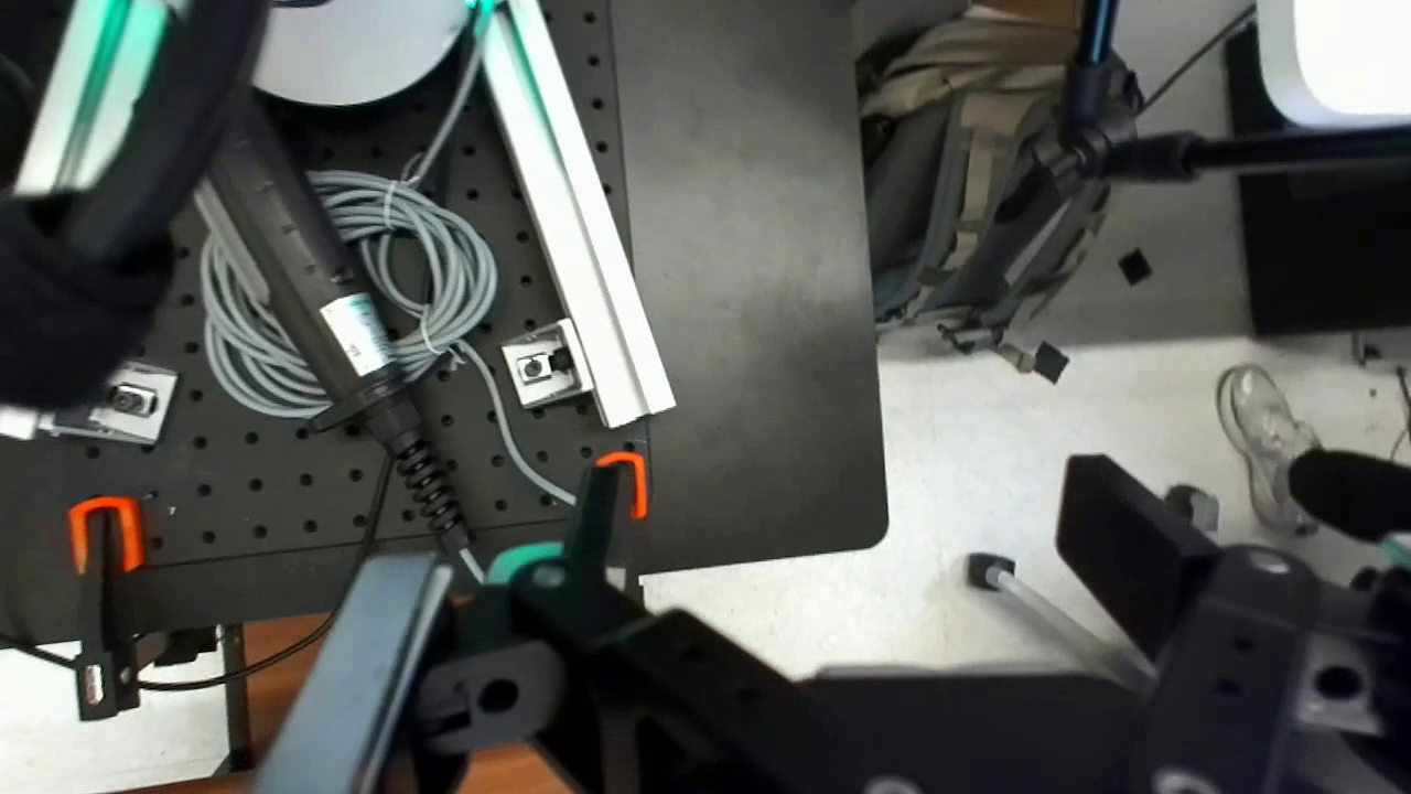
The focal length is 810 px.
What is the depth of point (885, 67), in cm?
94.0
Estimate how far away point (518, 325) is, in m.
0.465
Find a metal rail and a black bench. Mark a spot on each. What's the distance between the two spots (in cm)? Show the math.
Metal rail: pixel (584, 243), depth ≈ 43.9 cm
Black bench: pixel (760, 277), depth ≈ 50.6 cm
Offset in the image plane ≈ 10.0 cm
Depth offset = 50.6 − 43.9 = 6.7 cm
Distance = √(offset in the image plane² + depth offset²) = √(10.0² + 6.7²) = 12.0 cm
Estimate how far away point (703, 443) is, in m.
0.498
